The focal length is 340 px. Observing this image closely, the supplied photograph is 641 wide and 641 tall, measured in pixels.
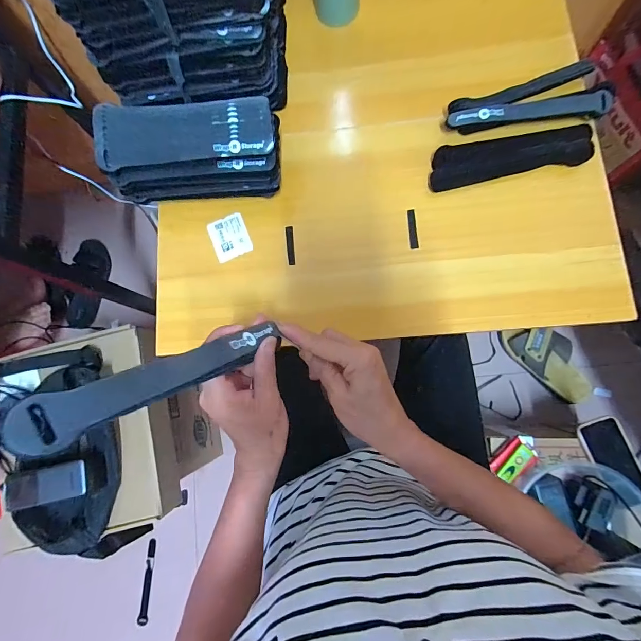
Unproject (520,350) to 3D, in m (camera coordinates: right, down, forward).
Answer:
(0.505, 0.076, 0.861)

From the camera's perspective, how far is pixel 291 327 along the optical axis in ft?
1.01

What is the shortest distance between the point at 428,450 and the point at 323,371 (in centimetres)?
11.3

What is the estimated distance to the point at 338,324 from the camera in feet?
1.42

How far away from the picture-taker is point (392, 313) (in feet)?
1.40

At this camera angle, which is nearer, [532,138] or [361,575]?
[361,575]

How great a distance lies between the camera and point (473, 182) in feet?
1.50

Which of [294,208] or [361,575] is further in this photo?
[294,208]

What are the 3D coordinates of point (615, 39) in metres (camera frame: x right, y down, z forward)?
(0.610, -0.582, 0.708)

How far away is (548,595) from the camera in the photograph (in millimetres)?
209

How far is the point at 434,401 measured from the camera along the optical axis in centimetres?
54.9

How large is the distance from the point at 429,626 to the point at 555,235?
439 mm

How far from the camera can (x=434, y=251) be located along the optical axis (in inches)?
17.33

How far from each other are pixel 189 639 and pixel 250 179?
46.7 centimetres

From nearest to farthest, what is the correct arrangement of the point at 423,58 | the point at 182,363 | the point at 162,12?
the point at 182,363 < the point at 162,12 < the point at 423,58

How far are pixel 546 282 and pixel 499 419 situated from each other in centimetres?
55.3

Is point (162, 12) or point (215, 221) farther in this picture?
point (215, 221)

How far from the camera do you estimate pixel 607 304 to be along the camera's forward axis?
1.369 ft

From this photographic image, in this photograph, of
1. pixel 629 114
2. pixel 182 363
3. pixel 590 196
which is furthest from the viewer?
pixel 629 114

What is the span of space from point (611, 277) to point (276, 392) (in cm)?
42.7

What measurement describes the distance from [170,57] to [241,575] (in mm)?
536

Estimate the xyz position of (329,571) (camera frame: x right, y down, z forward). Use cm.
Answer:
(0.6, 17.5, 23.8)

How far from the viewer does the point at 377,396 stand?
0.892 ft
